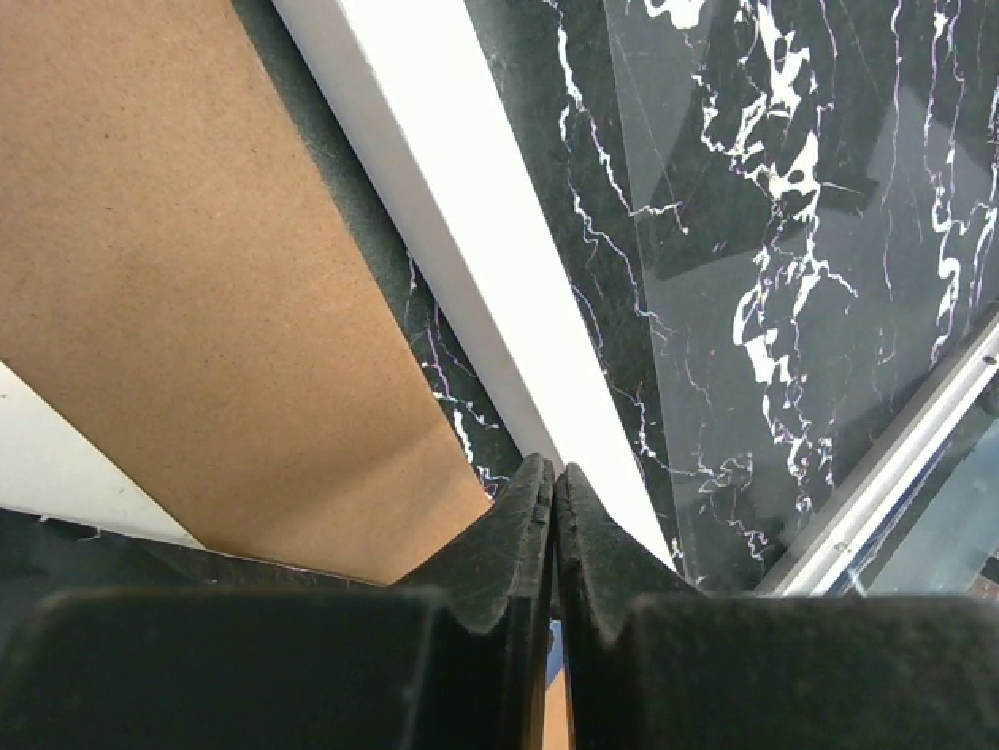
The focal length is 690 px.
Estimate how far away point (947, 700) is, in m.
0.030
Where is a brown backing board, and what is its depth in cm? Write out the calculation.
Location: (129, 244)
Edge pixels: (8, 362), (329, 196)
Size in pixels = √((329 − 8)² + (362 − 196)²) = 361 px
Real size ≈ 5.6 cm
Distance from the camera = focal length × real size / size in pixels = 690 × 5.6 / 361 = 10.7 cm
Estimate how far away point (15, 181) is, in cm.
9.5
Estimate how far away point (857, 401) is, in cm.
34.4
